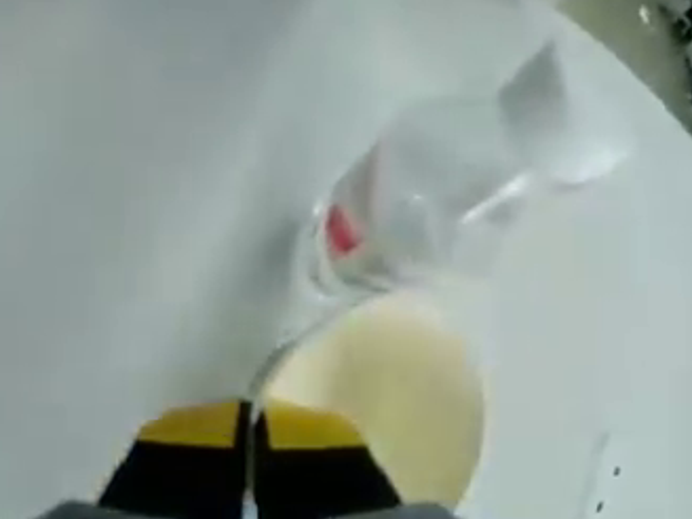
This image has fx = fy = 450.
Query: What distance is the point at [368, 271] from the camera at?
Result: 0.155 metres
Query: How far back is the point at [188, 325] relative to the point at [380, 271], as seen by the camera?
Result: 0.057 metres
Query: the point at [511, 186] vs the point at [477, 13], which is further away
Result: the point at [477, 13]
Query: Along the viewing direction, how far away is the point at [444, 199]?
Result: 0.120 metres
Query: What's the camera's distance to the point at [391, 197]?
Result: 0.131 metres
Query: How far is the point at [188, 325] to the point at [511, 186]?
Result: 0.163 metres
